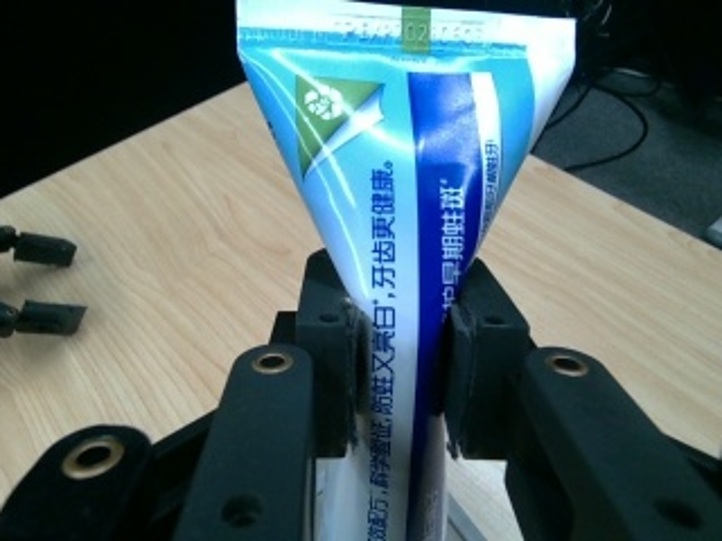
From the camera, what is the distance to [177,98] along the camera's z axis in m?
0.809

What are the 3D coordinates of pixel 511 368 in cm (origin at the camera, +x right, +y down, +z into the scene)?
(2.4, 1.6, 7.8)

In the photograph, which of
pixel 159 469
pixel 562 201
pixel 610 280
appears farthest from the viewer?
pixel 562 201

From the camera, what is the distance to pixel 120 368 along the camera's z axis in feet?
1.092

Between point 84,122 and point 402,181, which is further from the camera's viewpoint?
point 84,122

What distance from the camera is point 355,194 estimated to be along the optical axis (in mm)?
83

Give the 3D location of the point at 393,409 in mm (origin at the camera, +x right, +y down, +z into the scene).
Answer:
(6, 25, 89)

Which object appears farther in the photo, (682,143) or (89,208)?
(682,143)

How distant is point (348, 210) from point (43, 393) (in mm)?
331

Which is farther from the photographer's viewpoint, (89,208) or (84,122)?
(84,122)

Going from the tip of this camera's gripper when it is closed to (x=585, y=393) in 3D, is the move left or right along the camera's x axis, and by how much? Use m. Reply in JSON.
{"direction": "right", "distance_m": 0.024}

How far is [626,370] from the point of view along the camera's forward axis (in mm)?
314

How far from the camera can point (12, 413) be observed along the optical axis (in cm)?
31.3

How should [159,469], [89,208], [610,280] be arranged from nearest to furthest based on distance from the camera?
[159,469]
[610,280]
[89,208]

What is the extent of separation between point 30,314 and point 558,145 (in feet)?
4.799

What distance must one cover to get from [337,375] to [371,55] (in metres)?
0.054

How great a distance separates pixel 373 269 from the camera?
85 millimetres

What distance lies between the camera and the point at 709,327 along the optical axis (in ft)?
1.086

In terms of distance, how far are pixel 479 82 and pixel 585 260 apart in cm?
32.8

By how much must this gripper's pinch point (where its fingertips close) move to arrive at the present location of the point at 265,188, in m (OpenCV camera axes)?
(-0.094, -0.081, 0.332)

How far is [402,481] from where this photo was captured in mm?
92

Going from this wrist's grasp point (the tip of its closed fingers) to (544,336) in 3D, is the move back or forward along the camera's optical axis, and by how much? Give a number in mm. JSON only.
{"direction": "forward", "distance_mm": 220}

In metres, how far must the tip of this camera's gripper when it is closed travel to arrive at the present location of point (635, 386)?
0.263

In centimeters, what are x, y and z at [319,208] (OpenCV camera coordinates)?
(-0.7, -1.1, 8.5)

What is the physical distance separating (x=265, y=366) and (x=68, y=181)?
487mm

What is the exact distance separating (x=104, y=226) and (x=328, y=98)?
40.8cm

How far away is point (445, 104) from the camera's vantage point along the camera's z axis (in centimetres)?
8.1
